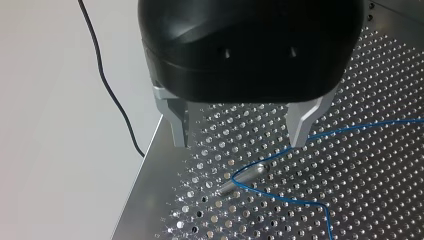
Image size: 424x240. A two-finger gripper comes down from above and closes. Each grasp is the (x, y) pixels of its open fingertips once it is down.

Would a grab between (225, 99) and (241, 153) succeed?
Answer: No

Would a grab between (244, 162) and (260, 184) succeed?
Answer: Yes

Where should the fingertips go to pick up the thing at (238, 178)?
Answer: [[241, 160], [258, 191]]

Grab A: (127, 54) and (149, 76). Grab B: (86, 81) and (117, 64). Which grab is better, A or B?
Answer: B

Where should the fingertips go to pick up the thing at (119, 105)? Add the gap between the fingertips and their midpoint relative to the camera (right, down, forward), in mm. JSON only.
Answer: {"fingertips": [[91, 88], [120, 75]], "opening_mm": 40, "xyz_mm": [-144, -63, 400]}

